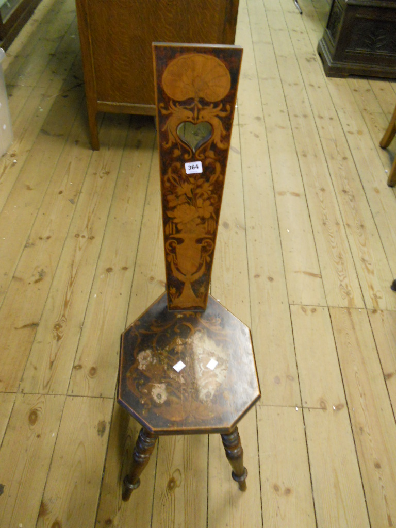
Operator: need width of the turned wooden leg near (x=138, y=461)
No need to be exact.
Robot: about 4 cm
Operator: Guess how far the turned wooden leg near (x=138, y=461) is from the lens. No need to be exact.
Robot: about 174 cm
